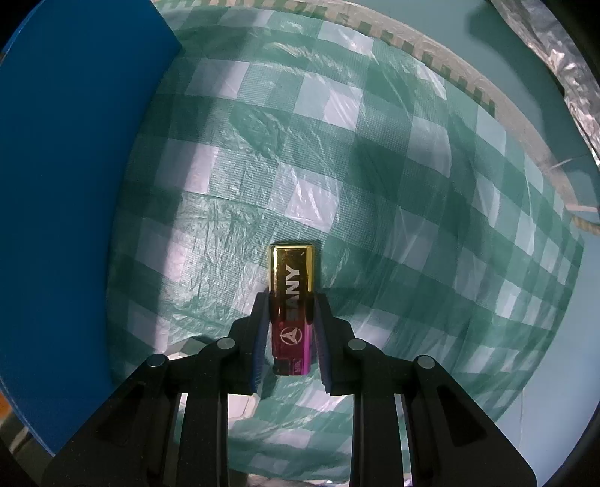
- how far between point (288, 271) and point (465, 272)
In centimeters, please.
- 12.0cm
- which of point (265, 393) and point (107, 188) does the camera see from farther away
- Point (265, 393)
- What's the z-distance of point (288, 271) from the camera, in centimeters?
- 11.2cm
- What's the distance from my viewpoint to point (406, 152), in centimeters?
- 11.2cm
- How far back from the lens is point (266, 199), in centimeters?
- 11.5cm
- Camera-to-point (225, 169) range, in centimeters?
- 11.3cm
